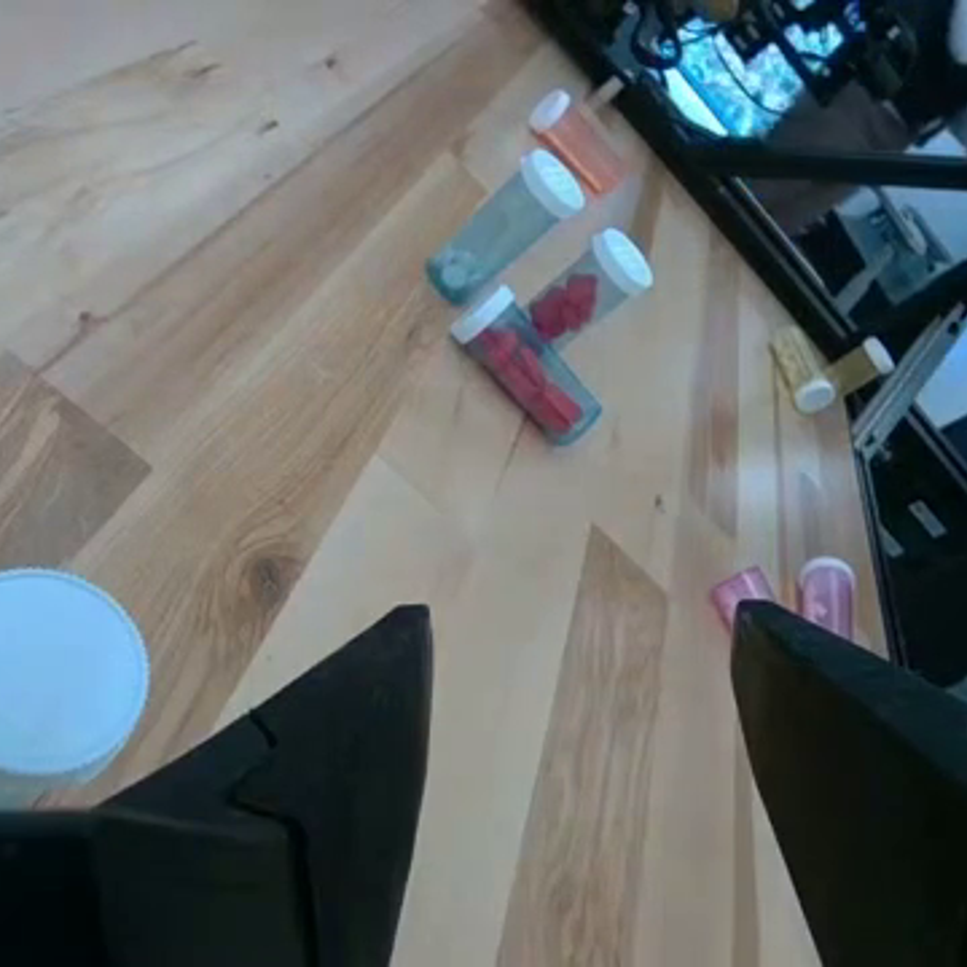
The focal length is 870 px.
[INFO] end effector lateral offset to the small pink bottle at column 825, row 576: Right by 15.0 cm.
[INFO] fingertips to the white cap at column 551, row 183 along approach axis: 22.8 cm.
[INFO] depth to the small pink bottle at column 825, row 576: 43.4 cm.
